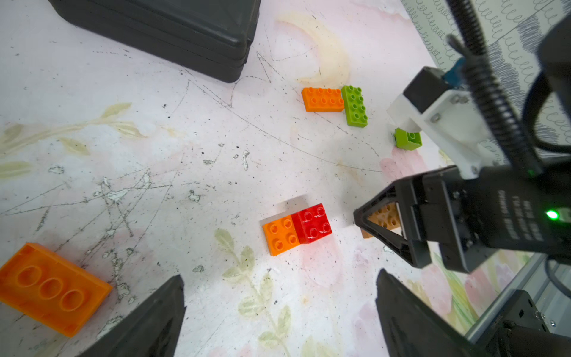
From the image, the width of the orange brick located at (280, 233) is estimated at 3.3 cm.
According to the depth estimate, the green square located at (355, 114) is 30.6 cm from the camera.
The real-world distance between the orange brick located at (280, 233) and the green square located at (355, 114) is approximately 20.7 cm.
